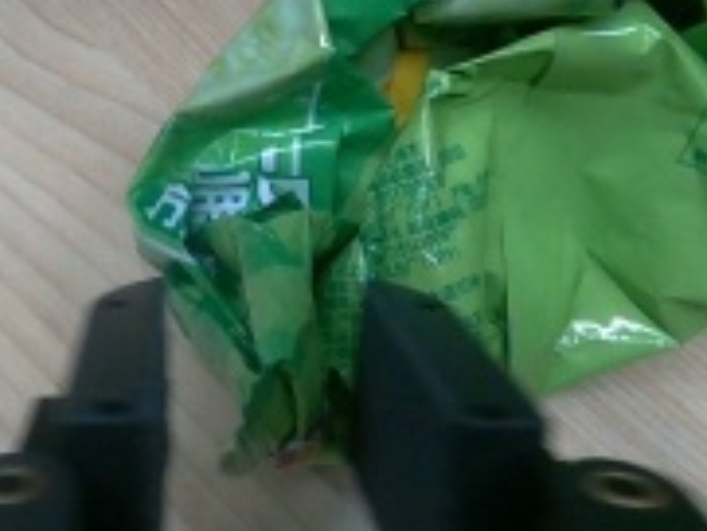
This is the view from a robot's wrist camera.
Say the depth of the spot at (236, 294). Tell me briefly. Its depth is about 100 mm.
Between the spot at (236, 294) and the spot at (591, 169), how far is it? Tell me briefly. Straight line: 51 mm.
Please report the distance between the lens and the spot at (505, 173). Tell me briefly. The depth is 115 mm.
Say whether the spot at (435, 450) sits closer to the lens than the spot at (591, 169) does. Yes.
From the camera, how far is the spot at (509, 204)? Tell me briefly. 116 mm, roughly.
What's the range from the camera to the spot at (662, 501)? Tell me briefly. I'd say 74 mm.
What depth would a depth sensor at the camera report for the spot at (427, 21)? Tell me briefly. 116 mm or so.
